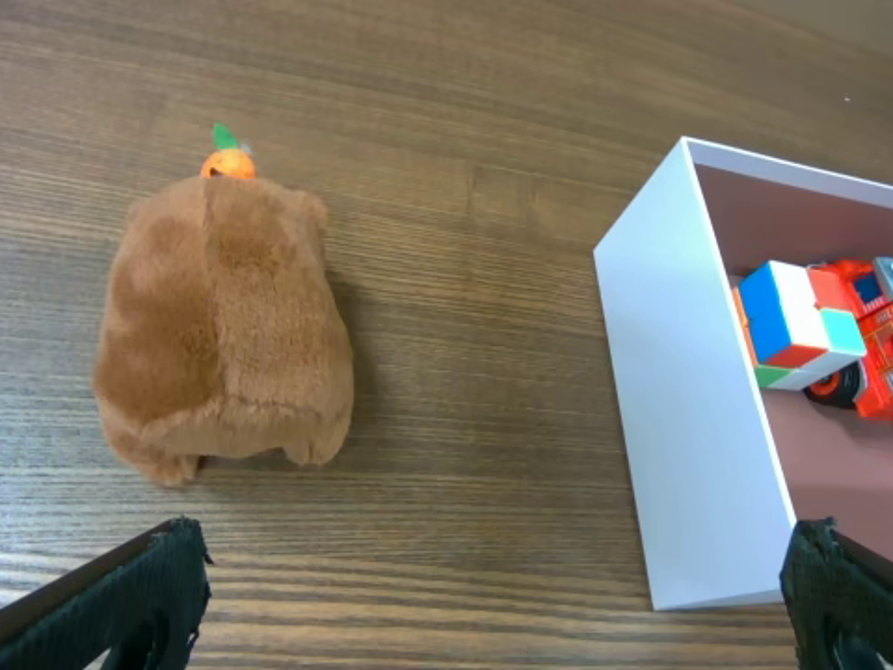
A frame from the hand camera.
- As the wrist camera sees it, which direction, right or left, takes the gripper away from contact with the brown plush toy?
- Right.
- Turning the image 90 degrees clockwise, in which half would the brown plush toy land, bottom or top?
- Top.
